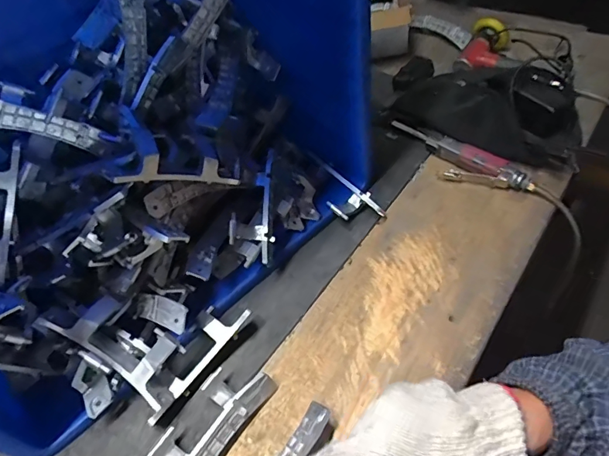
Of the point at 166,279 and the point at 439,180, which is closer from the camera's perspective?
the point at 166,279

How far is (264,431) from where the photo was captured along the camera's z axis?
1.511 ft

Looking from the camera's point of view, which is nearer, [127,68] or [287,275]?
[127,68]

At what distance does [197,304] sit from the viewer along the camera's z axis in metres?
0.531

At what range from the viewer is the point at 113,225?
18.33 inches

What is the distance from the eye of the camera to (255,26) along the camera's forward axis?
574 mm

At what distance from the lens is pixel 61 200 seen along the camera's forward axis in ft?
1.742

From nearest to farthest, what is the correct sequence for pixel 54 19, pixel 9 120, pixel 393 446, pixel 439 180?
pixel 393 446 → pixel 9 120 → pixel 54 19 → pixel 439 180

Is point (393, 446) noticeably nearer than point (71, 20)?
Yes

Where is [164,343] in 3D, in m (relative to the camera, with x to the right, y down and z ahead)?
(-0.145, 0.120, 0.469)

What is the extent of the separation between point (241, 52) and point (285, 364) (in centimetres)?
41.5

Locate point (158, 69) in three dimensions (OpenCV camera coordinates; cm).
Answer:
(-16.7, -18.2, 51.9)

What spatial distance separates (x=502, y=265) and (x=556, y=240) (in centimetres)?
14.7

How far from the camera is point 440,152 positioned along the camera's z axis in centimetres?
68.0

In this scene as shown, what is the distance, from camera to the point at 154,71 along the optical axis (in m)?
0.513

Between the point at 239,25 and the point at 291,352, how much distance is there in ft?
1.378

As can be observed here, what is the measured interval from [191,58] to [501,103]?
447 mm

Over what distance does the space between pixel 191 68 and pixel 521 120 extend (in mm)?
484

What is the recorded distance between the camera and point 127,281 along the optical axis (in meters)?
0.457

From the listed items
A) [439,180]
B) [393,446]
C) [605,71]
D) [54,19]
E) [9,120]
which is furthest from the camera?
[605,71]

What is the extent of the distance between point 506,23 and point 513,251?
1.649 ft

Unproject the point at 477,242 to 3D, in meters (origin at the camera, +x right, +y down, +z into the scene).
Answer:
(0.226, 0.020, 0.570)

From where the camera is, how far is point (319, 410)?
1.449 feet
